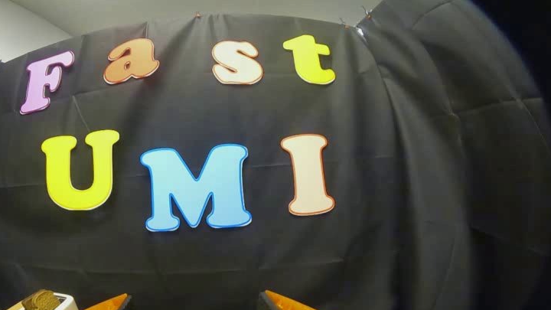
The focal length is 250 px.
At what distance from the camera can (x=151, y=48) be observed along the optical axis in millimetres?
806

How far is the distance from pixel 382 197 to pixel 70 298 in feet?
3.472

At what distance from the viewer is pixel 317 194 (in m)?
0.799

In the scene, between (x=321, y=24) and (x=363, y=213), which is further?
(x=321, y=24)

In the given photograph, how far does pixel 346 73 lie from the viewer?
936 millimetres

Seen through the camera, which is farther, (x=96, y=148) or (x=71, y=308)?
(x=96, y=148)

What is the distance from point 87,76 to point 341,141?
991 mm

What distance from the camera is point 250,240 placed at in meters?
0.723

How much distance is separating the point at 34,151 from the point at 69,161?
0.183m

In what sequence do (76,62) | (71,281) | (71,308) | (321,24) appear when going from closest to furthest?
(71,308)
(71,281)
(76,62)
(321,24)

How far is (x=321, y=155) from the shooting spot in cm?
83.2

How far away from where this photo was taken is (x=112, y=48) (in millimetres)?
770

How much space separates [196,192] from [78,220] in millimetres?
434

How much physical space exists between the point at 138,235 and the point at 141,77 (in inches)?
25.22

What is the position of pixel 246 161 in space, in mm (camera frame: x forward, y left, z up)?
(777, 93, -22)

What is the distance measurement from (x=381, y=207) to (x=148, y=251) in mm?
815

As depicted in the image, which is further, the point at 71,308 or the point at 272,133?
the point at 272,133

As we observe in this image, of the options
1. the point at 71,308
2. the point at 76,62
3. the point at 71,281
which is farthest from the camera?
the point at 76,62

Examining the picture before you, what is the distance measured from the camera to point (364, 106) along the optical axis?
2.976 ft

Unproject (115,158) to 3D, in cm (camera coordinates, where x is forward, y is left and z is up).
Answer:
(68.5, 51.7, 0.1)

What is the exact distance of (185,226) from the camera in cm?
69.0

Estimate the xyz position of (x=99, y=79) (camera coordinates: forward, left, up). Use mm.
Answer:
(729, 624, 367)

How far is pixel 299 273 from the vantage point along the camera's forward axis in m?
0.728
